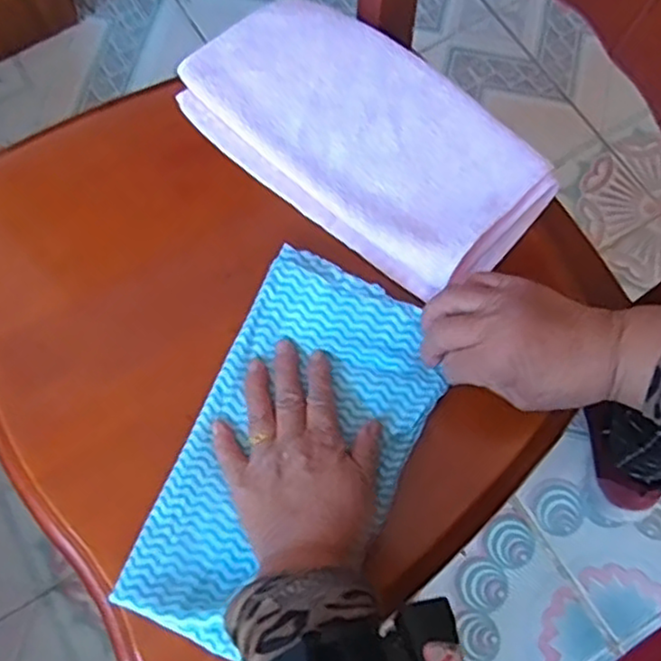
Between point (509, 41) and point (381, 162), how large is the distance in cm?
65.1

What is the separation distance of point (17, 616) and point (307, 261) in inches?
24.48

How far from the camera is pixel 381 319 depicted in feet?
1.53

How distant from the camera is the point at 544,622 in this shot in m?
0.80

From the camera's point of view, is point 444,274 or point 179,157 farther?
point 179,157

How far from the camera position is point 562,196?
96.8 centimetres

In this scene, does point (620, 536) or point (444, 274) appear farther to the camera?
point (620, 536)

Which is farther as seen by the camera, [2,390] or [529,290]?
[2,390]

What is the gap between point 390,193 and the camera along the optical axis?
50.3 centimetres

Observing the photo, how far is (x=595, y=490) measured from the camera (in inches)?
32.86

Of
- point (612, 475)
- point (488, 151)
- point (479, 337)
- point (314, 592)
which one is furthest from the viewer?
point (612, 475)

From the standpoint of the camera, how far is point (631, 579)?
2.648 ft

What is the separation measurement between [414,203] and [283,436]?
191 millimetres

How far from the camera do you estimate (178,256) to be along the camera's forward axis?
1.639ft

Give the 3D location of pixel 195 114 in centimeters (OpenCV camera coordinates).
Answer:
(-10.3, -16.6, 53.6)

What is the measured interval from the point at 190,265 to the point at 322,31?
0.22 metres

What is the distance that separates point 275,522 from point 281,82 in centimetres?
32.7

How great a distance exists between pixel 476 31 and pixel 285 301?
0.75m

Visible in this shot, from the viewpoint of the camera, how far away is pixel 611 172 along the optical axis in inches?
38.61

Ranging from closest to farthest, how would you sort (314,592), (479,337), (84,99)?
(314,592) → (479,337) → (84,99)

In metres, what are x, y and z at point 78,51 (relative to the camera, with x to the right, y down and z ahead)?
(-0.379, -0.418, 1.050)

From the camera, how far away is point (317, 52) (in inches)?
21.25

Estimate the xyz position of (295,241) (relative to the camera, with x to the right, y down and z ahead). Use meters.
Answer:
(-0.025, -0.064, 0.500)
